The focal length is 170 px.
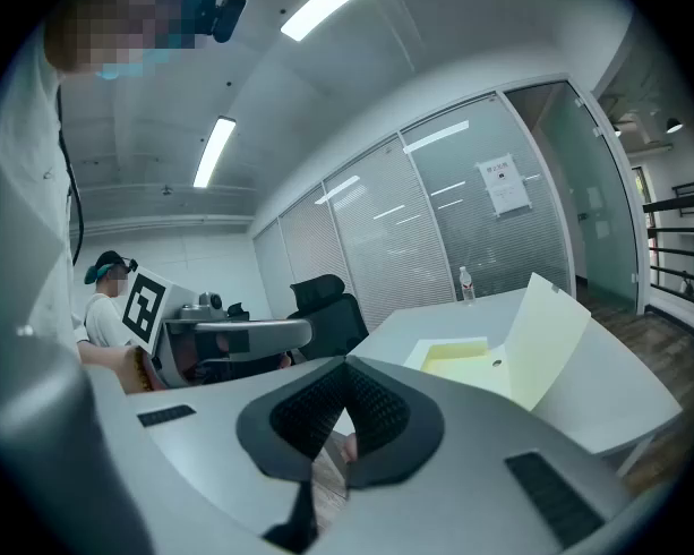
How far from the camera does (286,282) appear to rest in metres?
2.851

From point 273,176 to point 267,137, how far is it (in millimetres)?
670

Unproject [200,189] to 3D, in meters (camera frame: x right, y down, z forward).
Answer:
(-2.805, -1.682, 2.493)

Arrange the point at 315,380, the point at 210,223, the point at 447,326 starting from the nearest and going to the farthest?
the point at 315,380 → the point at 447,326 → the point at 210,223

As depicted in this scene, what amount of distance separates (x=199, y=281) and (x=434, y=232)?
12.329 feet

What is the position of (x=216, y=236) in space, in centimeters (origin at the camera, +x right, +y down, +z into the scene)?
(-269.6, -85.3, 301.5)

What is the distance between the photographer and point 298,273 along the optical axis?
263.3 centimetres

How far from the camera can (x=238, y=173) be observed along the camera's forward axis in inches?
109.57

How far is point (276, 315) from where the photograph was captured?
3270 millimetres

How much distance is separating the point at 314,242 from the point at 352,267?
699mm

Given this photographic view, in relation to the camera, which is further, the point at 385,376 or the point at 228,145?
the point at 228,145

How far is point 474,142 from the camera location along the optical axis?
3.425ft

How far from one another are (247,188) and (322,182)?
1898mm

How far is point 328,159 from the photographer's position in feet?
6.416

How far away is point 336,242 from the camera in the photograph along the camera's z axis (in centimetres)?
210.5

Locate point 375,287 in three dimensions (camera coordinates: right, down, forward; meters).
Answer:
(0.315, 0.107, 1.893)

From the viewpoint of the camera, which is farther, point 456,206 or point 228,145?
point 228,145

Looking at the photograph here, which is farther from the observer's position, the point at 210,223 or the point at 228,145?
the point at 210,223

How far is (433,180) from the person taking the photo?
1344 mm

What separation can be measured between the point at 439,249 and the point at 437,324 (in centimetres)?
88.8

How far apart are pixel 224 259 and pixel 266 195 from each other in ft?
5.014

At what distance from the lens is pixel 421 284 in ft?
5.187

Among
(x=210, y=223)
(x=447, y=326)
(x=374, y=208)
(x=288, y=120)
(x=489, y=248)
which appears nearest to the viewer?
(x=447, y=326)
